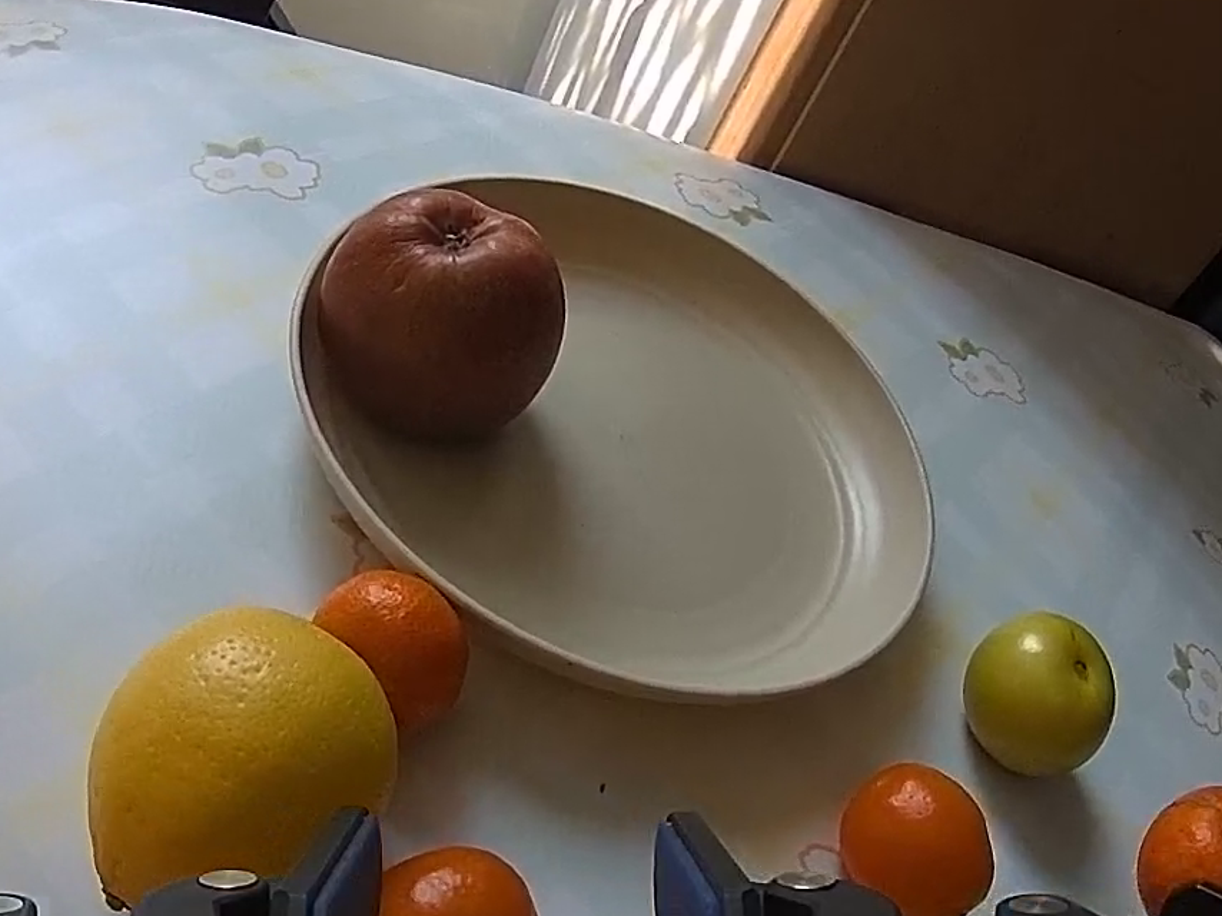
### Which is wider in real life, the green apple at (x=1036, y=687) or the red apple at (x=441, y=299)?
The red apple.

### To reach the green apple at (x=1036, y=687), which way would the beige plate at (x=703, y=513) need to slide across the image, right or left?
Right.

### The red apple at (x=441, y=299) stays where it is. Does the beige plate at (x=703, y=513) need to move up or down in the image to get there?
Up.

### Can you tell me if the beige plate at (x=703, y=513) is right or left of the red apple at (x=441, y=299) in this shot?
Right.

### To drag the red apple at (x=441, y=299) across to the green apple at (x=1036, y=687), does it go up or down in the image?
Down.

